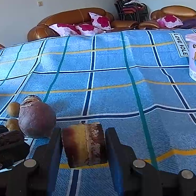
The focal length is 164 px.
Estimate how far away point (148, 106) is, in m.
0.21
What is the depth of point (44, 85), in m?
0.33
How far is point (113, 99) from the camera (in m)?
0.25
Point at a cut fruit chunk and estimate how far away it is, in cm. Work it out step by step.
Pixel: (84, 147)
Edge pixels: (64, 148), (104, 141)
Span in the image = sqrt((104 - 64)^2 + (148 - 141)^2) = 41 px
Actual span ≈ 2.7 cm
Depth = focal length * actual span / span in the image = 164 * 2.7 / 41 = 10.8 cm
